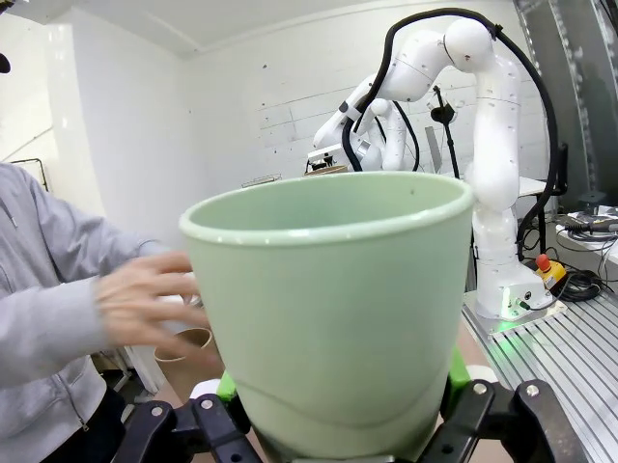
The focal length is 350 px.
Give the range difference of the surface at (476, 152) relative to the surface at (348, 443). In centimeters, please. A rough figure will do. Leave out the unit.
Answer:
61
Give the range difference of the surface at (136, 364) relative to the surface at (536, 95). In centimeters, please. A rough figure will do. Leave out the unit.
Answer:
-124
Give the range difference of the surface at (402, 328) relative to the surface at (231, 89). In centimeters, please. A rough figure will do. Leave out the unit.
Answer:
-326
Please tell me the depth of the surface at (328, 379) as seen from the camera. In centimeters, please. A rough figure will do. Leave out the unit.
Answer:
7
